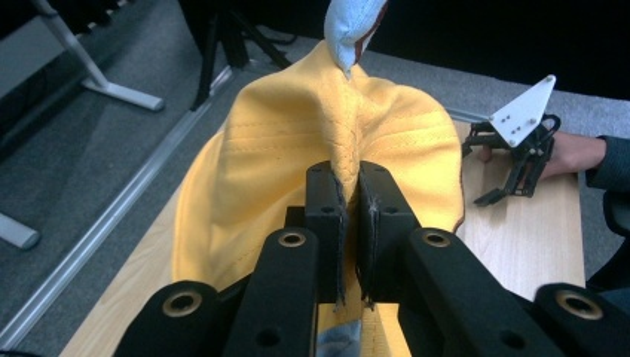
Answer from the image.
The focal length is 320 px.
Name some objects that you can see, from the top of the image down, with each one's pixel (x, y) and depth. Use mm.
black tripod stand: [226, 27]; 1520 mm
grey metal table leg: [97, 82]; 1597 mm
grey metal table leg: [12, 231]; 1182 mm

